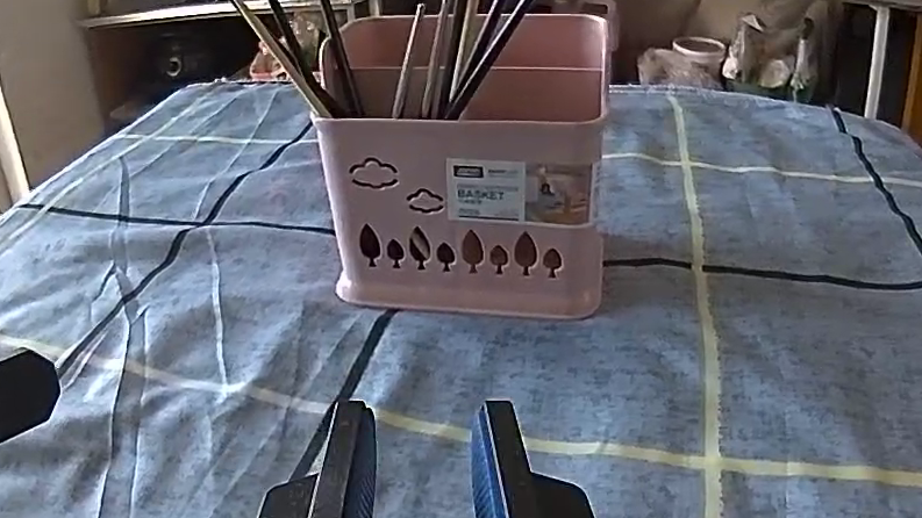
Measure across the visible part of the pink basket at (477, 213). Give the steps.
Real size: about 13.7 cm
Opposite edges: (322, 159), (596, 167)
Apparent size = sqrt((596 - 322)^2 + (167 - 159)^2) = 274 px
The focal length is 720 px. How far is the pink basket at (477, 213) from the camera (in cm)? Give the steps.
Distance from the camera = focal length * real size / apparent size = 720 * 13.7 / 274 = 36.0 cm
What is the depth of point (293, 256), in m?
0.444
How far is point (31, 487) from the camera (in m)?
0.281
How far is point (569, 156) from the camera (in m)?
0.329
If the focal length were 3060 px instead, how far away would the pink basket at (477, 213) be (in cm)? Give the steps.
Distance from the camera = focal length * real size / apparent size = 3060 * 13.7 / 274 = 153.0 cm
